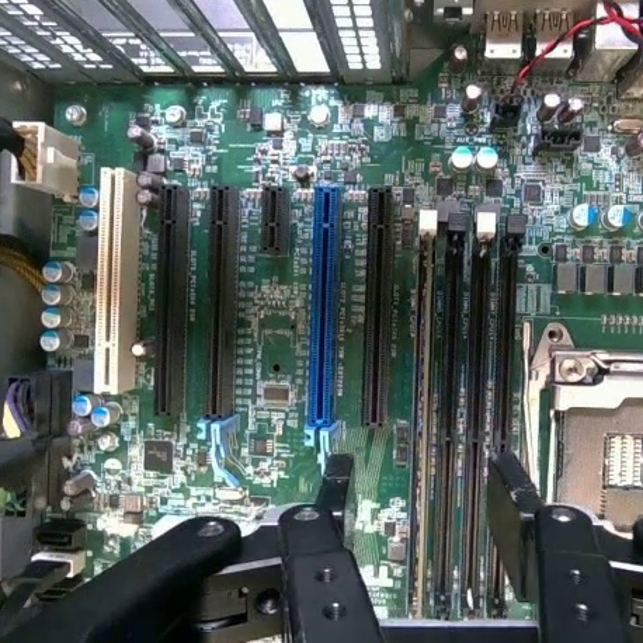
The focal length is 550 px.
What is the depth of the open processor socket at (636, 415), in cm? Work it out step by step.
True span: about 6.4 cm
Endpoints: (632, 525), (639, 353)
Apparent span = sqrt((639 - 632)^2 + (525 - 353)^2) = 172 px
Distance from the camera = focal length * true span / apparent span = 550 * 6.4 / 172 = 20.5 cm
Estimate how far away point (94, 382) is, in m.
0.207
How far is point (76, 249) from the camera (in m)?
0.219
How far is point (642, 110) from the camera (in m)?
0.207
